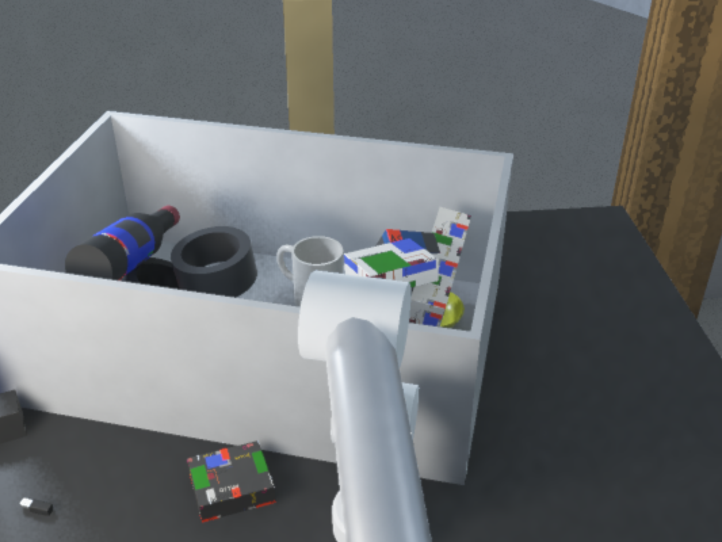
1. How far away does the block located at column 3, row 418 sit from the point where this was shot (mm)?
1046
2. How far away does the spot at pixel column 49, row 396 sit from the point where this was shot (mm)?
1091
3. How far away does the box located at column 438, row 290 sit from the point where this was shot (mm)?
1109
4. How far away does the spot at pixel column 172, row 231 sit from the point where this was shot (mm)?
1401
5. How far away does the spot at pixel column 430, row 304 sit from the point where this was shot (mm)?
1092
